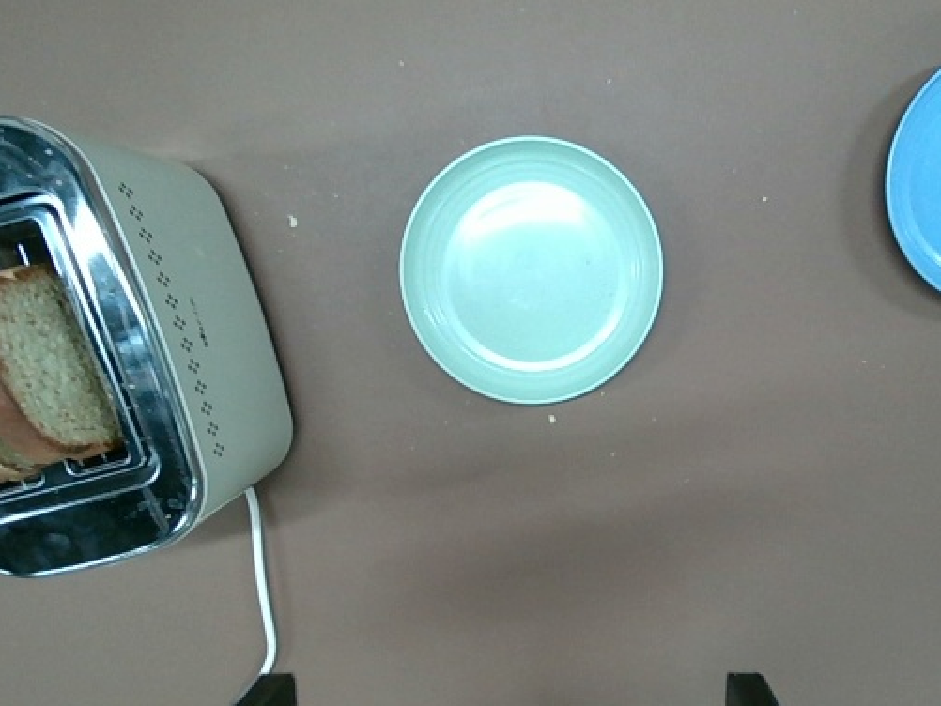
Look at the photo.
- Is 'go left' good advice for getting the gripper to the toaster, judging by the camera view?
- Yes
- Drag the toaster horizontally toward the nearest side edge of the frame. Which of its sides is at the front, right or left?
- Left
